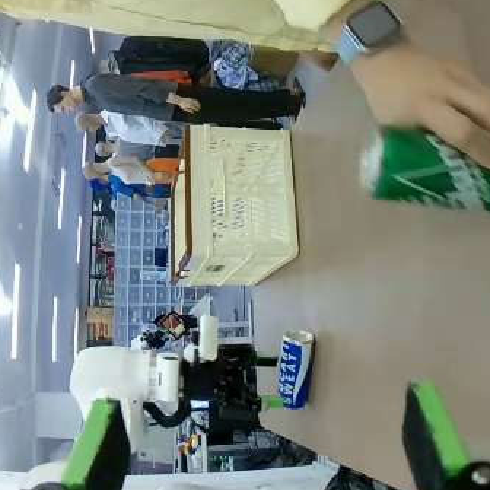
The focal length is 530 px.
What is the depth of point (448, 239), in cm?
54.2
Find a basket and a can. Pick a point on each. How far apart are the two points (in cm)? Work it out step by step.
Basket: pixel (245, 236), depth ≈ 91.3 cm
Can: pixel (407, 164), depth ≈ 35.5 cm
Gap in the image plane ≈ 9.3 cm
Depth gap = 91.3 − 35.5 = 55.8 cm
Distance = √(gap in the image plane² + depth gap²) = √(9.3² + 55.8²) = 56.6 cm
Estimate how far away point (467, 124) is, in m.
0.34
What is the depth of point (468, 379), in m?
0.48
